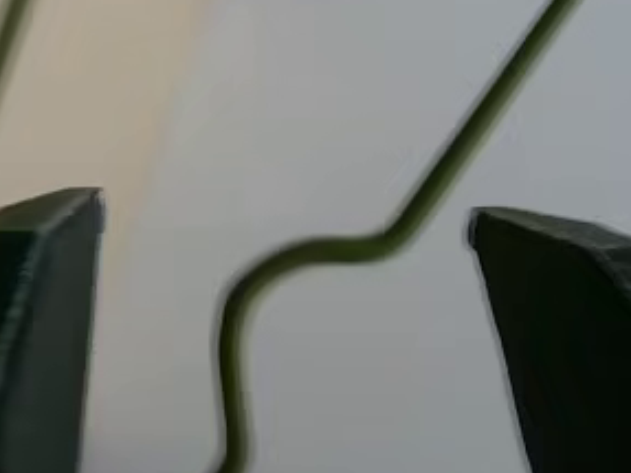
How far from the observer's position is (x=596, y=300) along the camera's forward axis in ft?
0.26

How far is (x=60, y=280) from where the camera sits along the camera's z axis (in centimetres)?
7.8

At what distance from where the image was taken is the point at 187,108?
750 millimetres

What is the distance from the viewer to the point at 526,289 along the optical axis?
0.307 feet

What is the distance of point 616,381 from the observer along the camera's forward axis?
0.08m

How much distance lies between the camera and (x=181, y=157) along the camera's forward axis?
2.465 ft

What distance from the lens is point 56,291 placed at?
0.248 ft

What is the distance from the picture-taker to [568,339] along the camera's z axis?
8.4 cm

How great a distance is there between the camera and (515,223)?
9.6 cm
